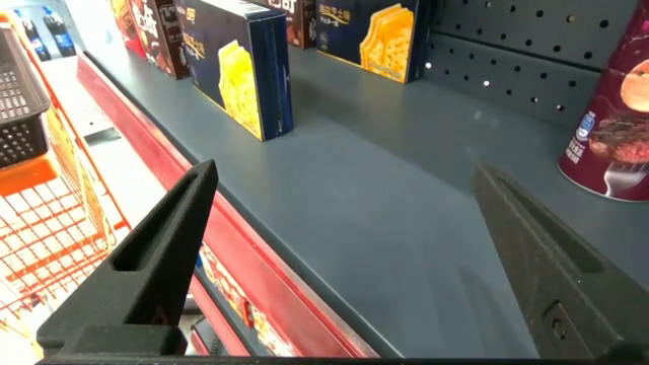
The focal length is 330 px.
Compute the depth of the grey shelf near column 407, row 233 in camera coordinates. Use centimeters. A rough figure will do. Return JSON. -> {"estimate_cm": 26}
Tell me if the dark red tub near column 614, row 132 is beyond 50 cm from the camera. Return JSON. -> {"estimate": false}
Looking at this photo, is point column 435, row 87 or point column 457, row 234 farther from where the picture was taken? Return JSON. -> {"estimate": "point column 435, row 87"}
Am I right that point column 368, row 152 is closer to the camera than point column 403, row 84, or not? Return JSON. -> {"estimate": true}
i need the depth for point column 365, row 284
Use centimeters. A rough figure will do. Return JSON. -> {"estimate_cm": 22}
